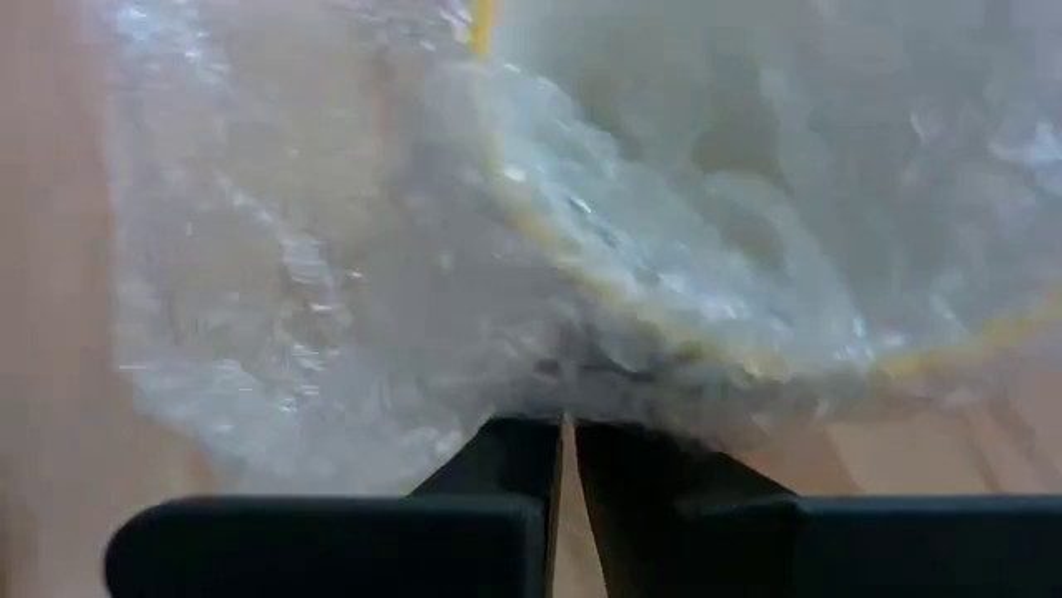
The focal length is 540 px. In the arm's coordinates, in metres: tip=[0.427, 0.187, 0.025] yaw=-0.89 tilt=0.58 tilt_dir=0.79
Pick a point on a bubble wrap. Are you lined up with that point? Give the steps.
Bubble wrap: at (558, 399)
Going straight down, the gripper lands at: (580, 400)
Offset right in the image ~ -0.005 m
Offset up in the image ~ -0.002 m
Image right, in the arm's axes = (cos(yaw), sin(yaw)) = (cos(-0.89), sin(-0.89)) = (0.629, -0.777)
Image up, in the arm's axes = (-sin(yaw), cos(yaw)) = (0.777, 0.629)
Move = offset right * image right + offset up * image up = -0.005 * (0.629, -0.777) + (-0.002) * (0.777, 0.629) = (-0.005, 0.003) m
New position = tip + move = (0.427, 0.187) + (-0.005, 0.003) = (0.422, 0.190) m
Length of the move = sqrt((-0.005)**2 + 0.003**2) = 0.006 m
Lined up (within 0.02 m)? 0.006 < 0.02, so yes
